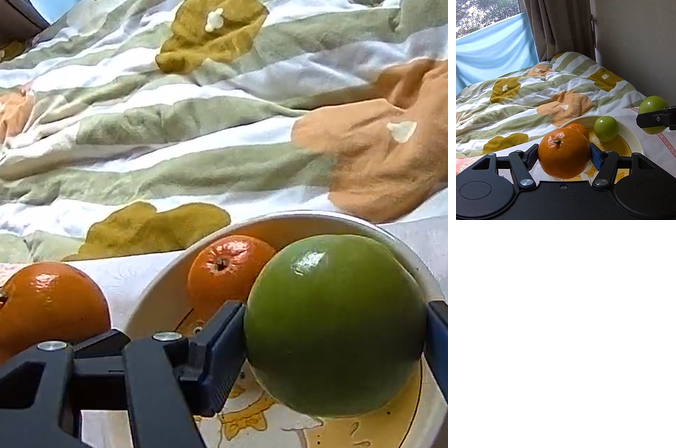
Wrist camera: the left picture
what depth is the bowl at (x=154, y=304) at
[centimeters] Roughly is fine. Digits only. 33
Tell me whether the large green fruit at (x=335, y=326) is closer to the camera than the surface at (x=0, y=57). Yes
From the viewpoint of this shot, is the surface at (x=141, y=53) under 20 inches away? No
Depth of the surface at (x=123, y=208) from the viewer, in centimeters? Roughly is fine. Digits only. 78
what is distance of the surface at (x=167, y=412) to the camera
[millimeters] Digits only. 77
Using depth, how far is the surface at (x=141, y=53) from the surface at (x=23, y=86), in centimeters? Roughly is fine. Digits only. 37
